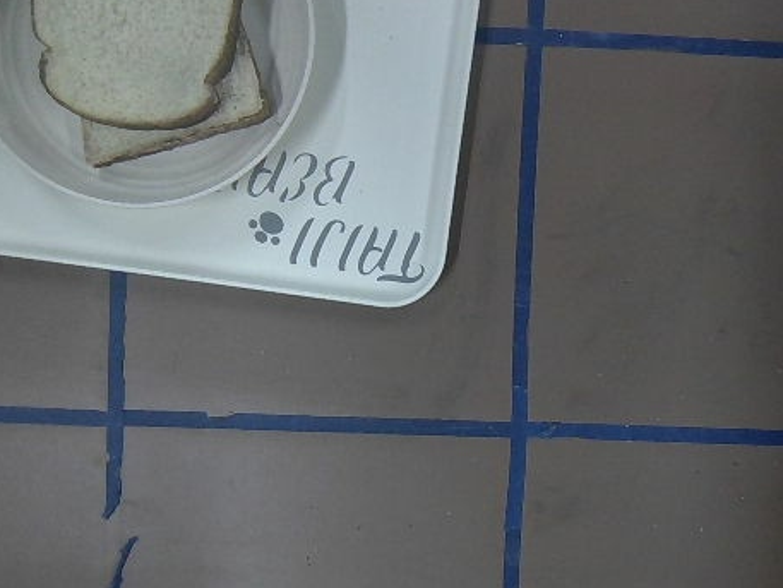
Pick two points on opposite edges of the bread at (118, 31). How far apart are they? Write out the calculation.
Real size ≈ 10.5 cm
Opposite edges: (35, 31), (237, 31)
Apparent size = 237 - 35 = 202 px
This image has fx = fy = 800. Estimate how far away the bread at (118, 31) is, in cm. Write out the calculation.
Depth = focal length × real size / apparent size = 800 × 10.5 / 202 = 41.6 cm
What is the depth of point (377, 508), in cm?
48.5
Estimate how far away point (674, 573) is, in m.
0.49
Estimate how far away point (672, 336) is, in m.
0.49
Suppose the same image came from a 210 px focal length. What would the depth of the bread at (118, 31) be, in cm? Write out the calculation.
Depth = focal length × real size / apparent size = 210 × 10.5 / 202 = 10.9 cm
